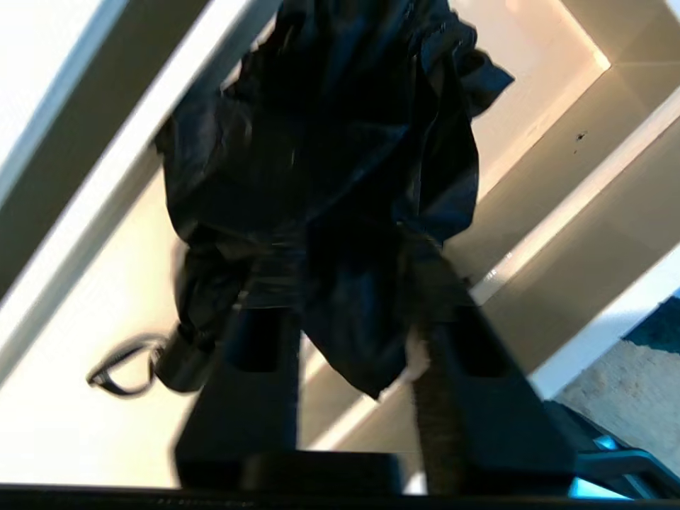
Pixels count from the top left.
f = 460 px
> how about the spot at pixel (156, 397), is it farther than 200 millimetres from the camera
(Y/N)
Y
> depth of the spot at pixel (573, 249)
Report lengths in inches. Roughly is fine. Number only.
9
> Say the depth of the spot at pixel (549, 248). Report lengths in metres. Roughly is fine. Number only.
0.23
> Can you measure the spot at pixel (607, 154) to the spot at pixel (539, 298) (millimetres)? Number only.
80
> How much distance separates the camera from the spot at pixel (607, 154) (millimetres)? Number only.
228
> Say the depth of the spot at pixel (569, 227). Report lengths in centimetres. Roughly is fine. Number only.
23
